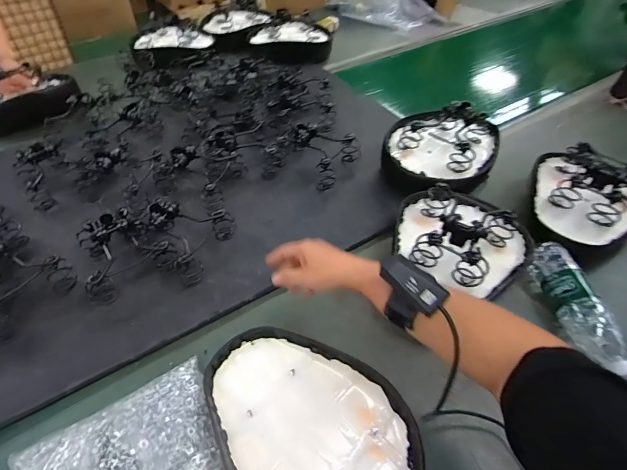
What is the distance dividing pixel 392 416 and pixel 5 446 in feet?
1.651

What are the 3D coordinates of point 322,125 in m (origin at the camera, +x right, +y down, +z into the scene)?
(0.018, -0.286, 0.975)

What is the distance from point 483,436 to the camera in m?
0.517

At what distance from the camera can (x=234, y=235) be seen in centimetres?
70.6

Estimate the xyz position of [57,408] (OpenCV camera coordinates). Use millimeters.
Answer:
(-366, 248, 495)

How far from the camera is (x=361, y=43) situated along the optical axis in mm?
1534

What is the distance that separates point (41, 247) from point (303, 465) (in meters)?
0.590

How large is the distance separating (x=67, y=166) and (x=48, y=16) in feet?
5.023

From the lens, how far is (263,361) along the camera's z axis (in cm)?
50.1

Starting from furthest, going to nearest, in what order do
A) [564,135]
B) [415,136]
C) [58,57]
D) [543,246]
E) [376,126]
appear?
[58,57] → [564,135] → [376,126] → [415,136] → [543,246]

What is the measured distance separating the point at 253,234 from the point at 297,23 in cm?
93.6

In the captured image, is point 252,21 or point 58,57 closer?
point 252,21

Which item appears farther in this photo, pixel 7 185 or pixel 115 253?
pixel 7 185

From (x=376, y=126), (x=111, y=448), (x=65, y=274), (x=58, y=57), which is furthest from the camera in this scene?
(x=58, y=57)

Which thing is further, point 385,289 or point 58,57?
point 58,57

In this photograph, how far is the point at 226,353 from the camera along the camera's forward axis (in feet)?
1.671

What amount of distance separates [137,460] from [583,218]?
81.5 centimetres

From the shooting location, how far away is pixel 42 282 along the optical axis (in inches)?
22.14

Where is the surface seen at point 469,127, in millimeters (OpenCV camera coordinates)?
(333, -234, 843)

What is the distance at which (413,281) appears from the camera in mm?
395

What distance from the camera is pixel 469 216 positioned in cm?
73.2

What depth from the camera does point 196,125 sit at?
85.3cm

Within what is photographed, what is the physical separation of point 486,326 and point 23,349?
637 mm
